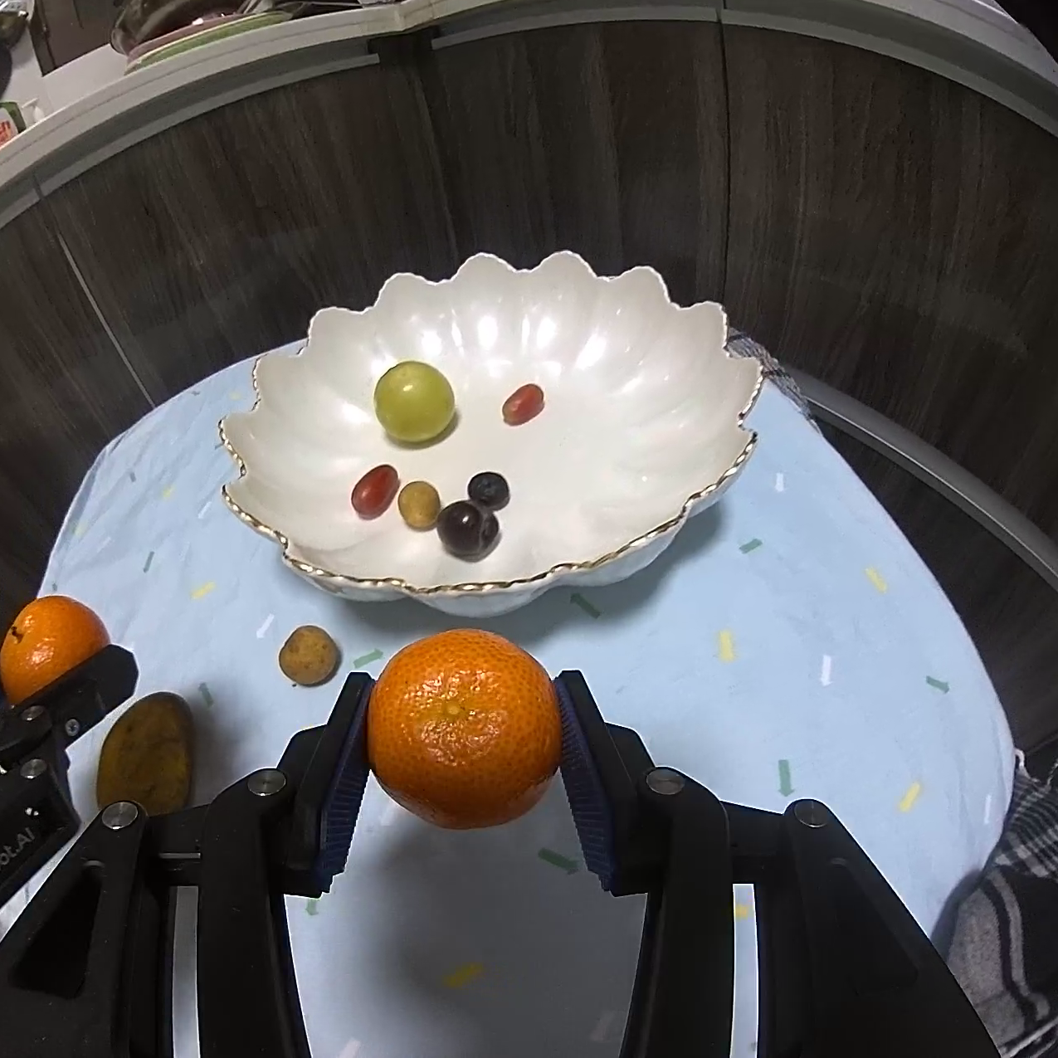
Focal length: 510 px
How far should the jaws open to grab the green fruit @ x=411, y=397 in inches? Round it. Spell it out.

two inches

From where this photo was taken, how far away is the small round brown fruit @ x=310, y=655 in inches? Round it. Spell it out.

nine inches

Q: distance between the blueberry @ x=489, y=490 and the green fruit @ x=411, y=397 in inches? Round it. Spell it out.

three inches

